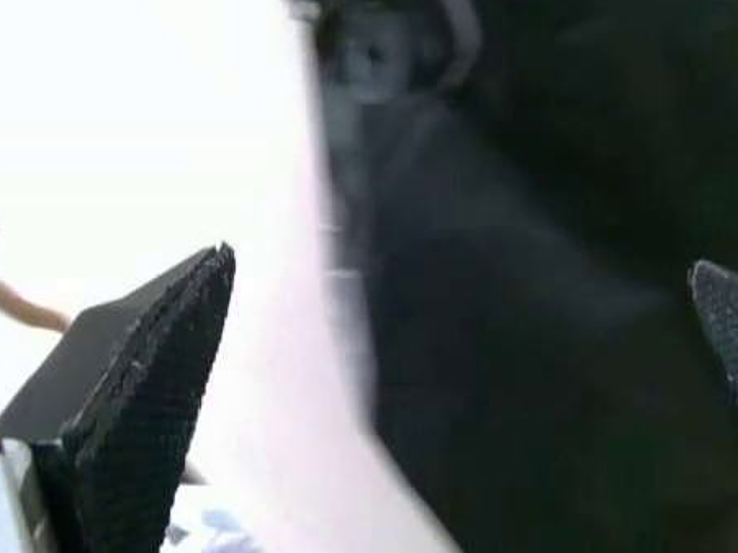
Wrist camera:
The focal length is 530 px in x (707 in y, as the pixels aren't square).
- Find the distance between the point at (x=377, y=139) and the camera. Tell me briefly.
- Estimated at 42.9 cm.
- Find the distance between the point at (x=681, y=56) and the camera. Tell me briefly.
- Estimated at 33.0 cm.
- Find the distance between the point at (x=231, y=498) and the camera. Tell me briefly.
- Estimated at 63.7 cm.
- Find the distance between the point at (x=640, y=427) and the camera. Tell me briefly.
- Estimated at 40.8 cm.
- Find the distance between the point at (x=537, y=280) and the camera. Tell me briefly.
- Estimated at 40.5 cm.
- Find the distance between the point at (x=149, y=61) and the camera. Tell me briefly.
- Estimated at 49.0 cm.
